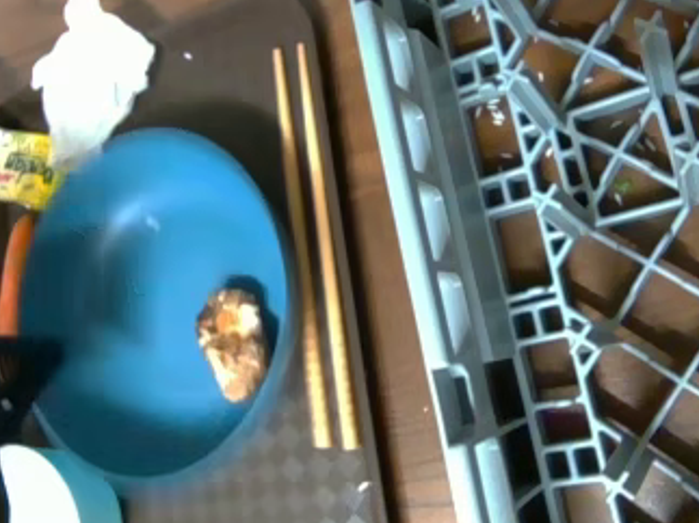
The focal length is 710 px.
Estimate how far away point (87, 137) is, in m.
0.490
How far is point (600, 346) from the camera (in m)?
0.324
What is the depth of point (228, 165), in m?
0.403
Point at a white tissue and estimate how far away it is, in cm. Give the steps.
Position in the image: (89, 74)
Edges: (43, 58), (129, 111)
Size in pixels = √((129 − 43)² + (111 − 58)²) = 101 px
Physical size ≈ 7.2 cm
Depth = focal length × physical size / size in pixels = 710 × 7.2 / 101 = 50.6 cm
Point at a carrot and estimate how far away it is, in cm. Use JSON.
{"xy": [18, 247], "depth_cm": 49.2}
